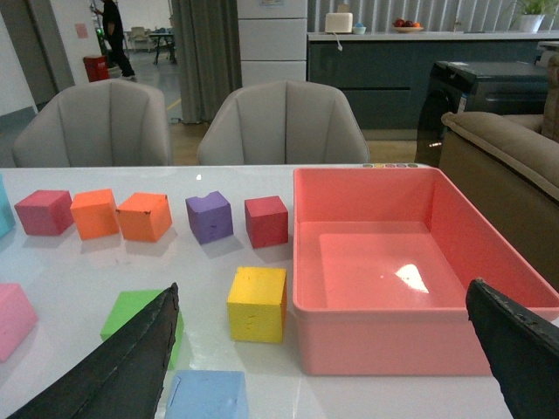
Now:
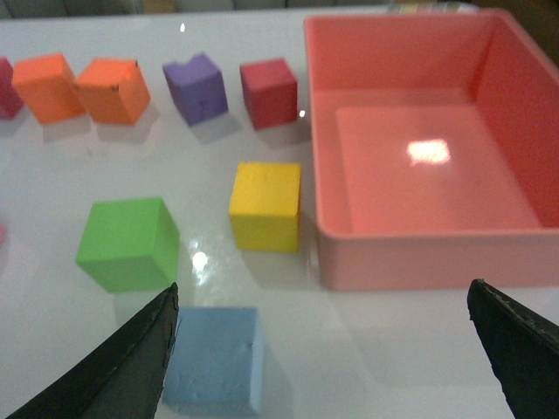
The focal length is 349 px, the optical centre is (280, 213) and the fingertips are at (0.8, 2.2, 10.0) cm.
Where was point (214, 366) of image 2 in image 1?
[205, 415]
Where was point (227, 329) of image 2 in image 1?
[217, 387]
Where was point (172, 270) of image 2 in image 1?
[174, 353]
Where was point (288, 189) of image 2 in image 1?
[275, 286]
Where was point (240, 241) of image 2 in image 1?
[234, 331]
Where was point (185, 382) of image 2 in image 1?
out of view
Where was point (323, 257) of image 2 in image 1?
[301, 339]
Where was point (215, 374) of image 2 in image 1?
out of view
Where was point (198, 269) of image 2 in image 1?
[196, 355]
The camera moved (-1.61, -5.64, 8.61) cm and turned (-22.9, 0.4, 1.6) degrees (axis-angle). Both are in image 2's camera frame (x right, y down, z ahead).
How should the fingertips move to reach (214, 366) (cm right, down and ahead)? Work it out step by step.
Same point in image 1: (205, 415)
Lens distortion: small
Corrected for the turn = (205, 415) rotated by (22.9, -0.4, -1.6) degrees = (215, 259)
Disparity in y = 259 - 366 = -107 px
Pixels from centre = 259 - 213 = 46 px
Depth = (focal length * move down - pixels from centre * move ahead) / disparity = (349 * (-5.64) - 46 * 8.61) / (-107) = (-1968.36 - 396.06) / (-107) = -2364.42 / (-107) = 22.1 cm
Right of the camera = (x - centre x) * depth / focal length = (214 - 280) * 22.1 / 349 = -4.2 cm
Down from the camera = (y - centre y) * depth / focal length = (366 - 213) * 22.1 / 349 = 9.7 cm
From the fingertips = (right, down, depth) - fingertips = (-4.2, 9.7, 22.1) - (0.8, 2.2, 10.0) = (-5.0, 7.5, 12.1) cm
Between the fingers? no
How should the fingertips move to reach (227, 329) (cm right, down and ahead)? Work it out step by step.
Same point in image 1: (217, 387)
Lens distortion: small
Corrected for the turn = (217, 387) rotated by (22.9, -0.4, -1.6) degrees = (224, 237)
Disparity in y = 237 - 329 = -92 px
Pixels from centre = 237 - 213 = 24 px
Depth = (focal length * move down - pixels from centre * move ahead) / disparity = (349 * (-5.64) - 24 * 8.61) / (-92) = (-1968.36 - 206.64) / (-92) = -2175 / (-92) = 23.6 cm
Right of the camera = (x - centre x) * depth / focal length = (227 - 280) * 23.6 / 349 = -3.6 cm
Down from the camera = (y - centre y) * depth / focal length = (329 - 213) * 23.6 / 349 = 7.8 cm
From the fingertips = (right, down, depth) - fingertips = (-3.6, 7.8, 23.6) - (0.8, 2.2, 10.0) = (-4.4, 5.6, 13.6) cm
Between the fingers? no
